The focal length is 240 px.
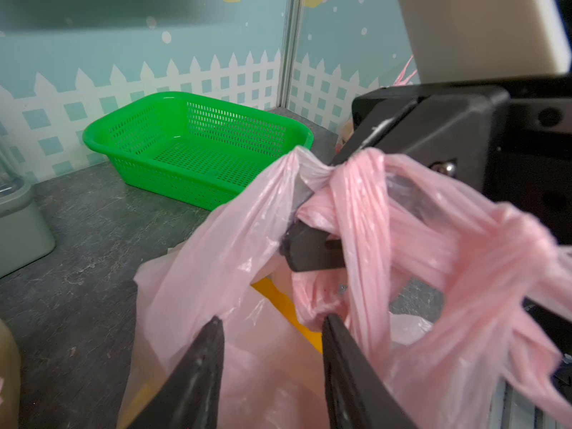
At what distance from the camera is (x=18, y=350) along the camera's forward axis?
23.3 cm

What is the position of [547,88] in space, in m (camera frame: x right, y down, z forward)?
(0.087, -0.040, 0.085)

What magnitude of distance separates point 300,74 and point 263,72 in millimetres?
129

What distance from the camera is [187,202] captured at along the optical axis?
0.430 m

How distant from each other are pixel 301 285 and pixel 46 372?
1.045 ft

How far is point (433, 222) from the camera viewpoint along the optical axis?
0.262 feet

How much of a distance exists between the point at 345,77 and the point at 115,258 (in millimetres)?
713

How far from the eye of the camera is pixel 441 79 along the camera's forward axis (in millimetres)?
115

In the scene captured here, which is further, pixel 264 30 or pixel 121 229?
pixel 264 30

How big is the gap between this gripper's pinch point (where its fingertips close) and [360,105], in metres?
0.119

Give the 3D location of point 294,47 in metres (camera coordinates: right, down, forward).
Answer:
(0.025, -0.509, 0.769)

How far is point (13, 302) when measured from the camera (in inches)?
10.78

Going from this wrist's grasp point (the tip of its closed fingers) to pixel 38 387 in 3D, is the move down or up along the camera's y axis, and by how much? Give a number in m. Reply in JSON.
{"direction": "down", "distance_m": 0.114}

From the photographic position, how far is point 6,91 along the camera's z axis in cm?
36.0

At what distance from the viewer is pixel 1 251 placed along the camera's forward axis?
0.876 ft

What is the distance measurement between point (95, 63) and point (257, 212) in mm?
563

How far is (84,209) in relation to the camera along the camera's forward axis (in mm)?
389

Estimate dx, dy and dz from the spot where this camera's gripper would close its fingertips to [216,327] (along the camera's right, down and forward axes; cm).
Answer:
(-2.0, -1.0, -1.0)

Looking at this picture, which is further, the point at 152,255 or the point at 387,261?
the point at 152,255

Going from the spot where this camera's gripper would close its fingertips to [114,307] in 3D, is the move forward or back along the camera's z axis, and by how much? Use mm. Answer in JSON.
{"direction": "forward", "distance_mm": 196}

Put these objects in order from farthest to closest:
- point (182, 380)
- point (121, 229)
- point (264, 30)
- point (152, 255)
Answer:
point (264, 30)
point (121, 229)
point (152, 255)
point (182, 380)

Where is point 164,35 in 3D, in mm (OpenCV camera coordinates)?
(-266, -367, 498)

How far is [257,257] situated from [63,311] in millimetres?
334

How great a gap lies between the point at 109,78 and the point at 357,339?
0.614 meters

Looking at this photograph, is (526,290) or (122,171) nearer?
(526,290)

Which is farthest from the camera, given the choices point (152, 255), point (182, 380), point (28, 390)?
point (152, 255)

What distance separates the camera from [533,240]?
0.064m
